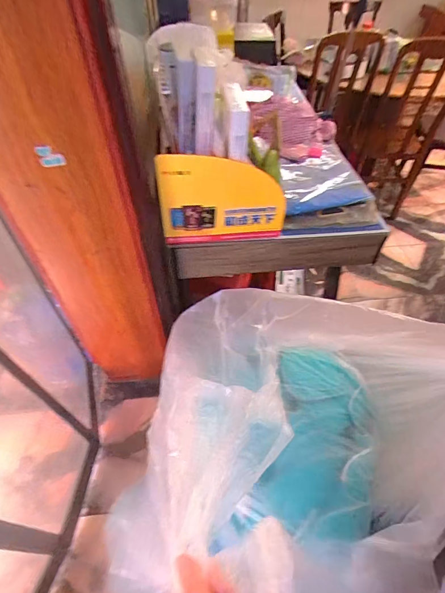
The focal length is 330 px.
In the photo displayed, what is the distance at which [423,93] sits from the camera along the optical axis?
1.918 meters

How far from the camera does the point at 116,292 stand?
1006 millimetres

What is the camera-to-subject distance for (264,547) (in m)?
0.291

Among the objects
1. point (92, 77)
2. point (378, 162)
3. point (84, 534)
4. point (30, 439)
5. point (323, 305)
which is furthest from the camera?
point (378, 162)

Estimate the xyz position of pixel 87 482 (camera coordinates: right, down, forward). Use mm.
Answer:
(-468, 648, 1150)

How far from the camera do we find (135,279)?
37.51 inches

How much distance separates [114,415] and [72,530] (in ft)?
1.209

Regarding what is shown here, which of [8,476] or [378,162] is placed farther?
[378,162]

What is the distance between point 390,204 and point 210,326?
2.103m

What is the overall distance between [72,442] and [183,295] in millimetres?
717

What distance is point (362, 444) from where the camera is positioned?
0.613 metres

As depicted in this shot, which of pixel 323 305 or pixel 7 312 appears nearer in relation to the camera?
pixel 323 305

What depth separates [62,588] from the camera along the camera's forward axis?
971 millimetres

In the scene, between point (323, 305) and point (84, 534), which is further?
point (84, 534)

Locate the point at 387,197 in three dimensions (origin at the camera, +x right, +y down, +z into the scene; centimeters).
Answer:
(114.6, -68.8, 230.2)

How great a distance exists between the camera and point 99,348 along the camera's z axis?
1.222 meters

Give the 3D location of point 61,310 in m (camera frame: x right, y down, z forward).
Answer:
(-0.530, 0.046, 1.087)

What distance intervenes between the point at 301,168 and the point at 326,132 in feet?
0.823

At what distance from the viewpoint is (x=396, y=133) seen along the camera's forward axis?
2.106m

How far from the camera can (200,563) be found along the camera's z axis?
0.925 feet

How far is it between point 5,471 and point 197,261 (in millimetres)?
1082

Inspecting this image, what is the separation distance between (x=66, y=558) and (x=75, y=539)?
4.7 cm

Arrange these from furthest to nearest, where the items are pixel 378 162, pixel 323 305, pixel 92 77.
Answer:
pixel 378 162
pixel 92 77
pixel 323 305
